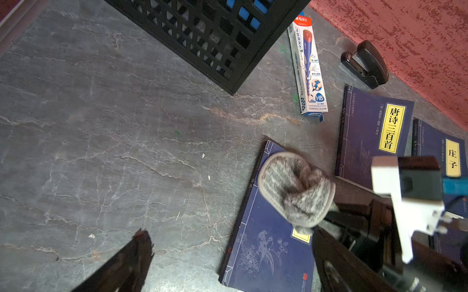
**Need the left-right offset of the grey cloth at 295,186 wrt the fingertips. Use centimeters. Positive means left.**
-8.8

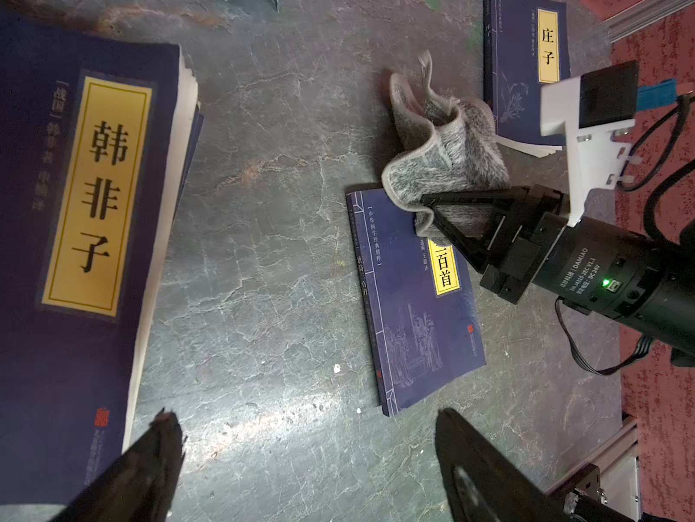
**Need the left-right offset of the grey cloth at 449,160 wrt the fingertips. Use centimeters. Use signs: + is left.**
-11.5

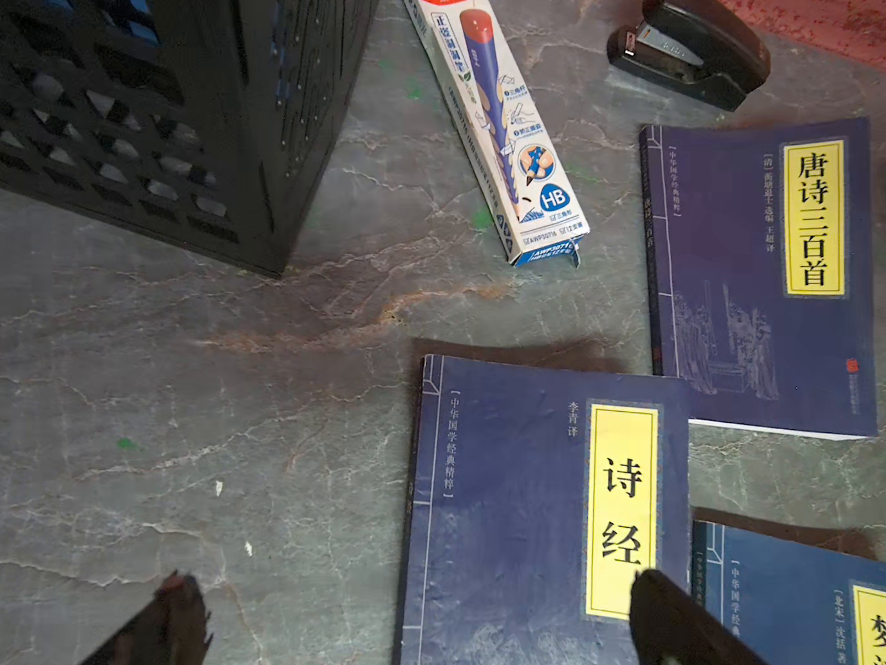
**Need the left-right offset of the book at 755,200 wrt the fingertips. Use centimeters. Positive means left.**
-21.9

